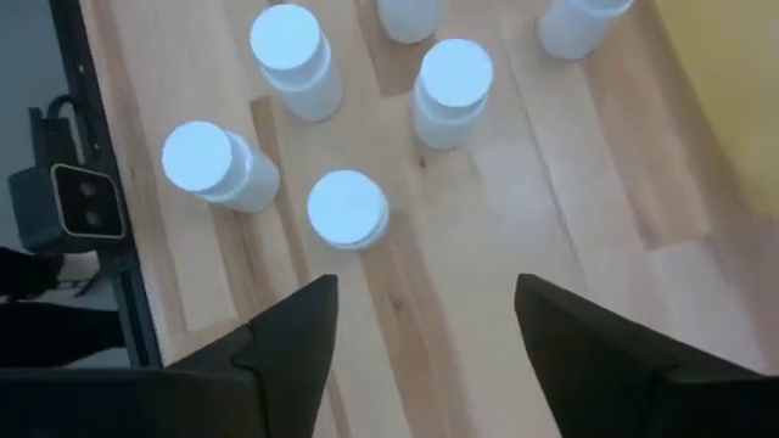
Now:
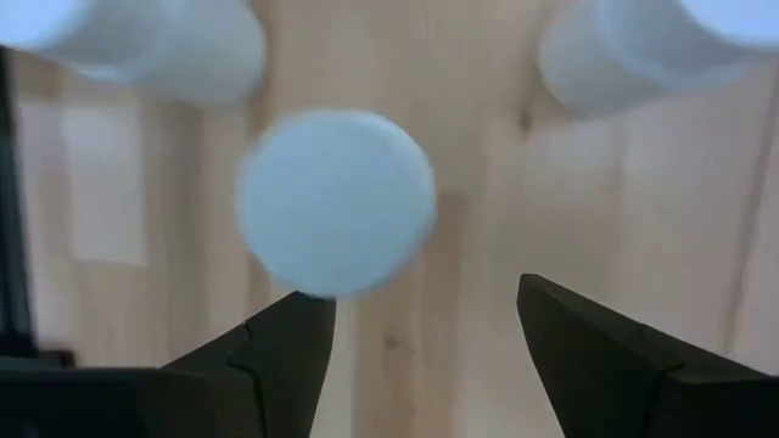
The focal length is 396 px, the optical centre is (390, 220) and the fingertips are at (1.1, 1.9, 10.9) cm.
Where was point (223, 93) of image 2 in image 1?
[266, 199]
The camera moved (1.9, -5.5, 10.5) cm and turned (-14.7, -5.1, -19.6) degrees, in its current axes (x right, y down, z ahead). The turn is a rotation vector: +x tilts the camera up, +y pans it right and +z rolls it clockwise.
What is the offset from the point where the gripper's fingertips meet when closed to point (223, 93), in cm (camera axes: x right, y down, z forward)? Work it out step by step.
Match in image 1: (266, 199)
Lens distortion: small
Corrected for the turn = (266, 199) rotated by (14.7, 5.1, 19.6) degrees = (329, 60)
Parallax in x = 329 - 223 = 106 px
Pixels from centre = 329 - 390 = -61 px
Depth = (focal length * move right - pixels from centre * move ahead) / parallax = (396 * 1.9 - (-61) * 10.5) / 106 = (752.4 - (-640.5)) / 106 = 1392.9 / 106 = 13.1 cm
Right of the camera = (x - centre x) * depth / focal length = (223 - 390) * 13.1 / 396 = -5.5 cm
Down from the camera = (y - centre y) * depth / focal length = (93 - 220) * 13.1 / 396 = -4.2 cm
Offset = (right, down, depth) - fingertips = (-5.5, -4.2, 13.1) - (1.1, 1.9, 10.9) = (-6.6, -6.1, 2.2) cm
Would the fingertips close on that exact spot? no
